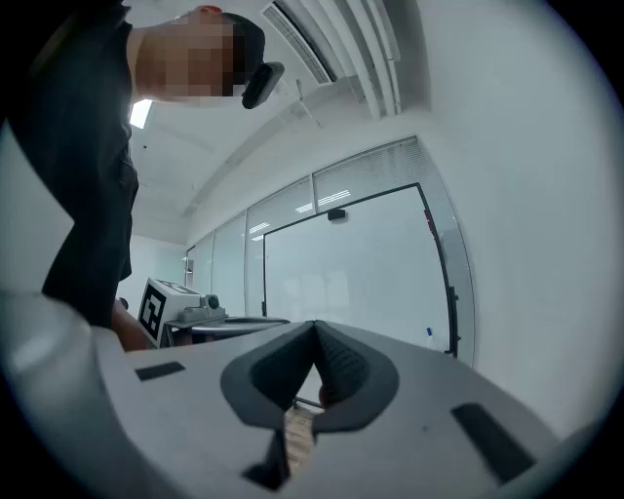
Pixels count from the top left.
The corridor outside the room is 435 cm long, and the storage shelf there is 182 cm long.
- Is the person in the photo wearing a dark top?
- Yes, they are
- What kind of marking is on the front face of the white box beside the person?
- A black-and-white square code
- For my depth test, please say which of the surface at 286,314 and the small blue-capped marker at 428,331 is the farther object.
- The surface at 286,314
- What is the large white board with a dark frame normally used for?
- Writing and drawing
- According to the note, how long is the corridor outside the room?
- 435 cm
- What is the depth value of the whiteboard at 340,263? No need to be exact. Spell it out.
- Eighty-nine centimetres
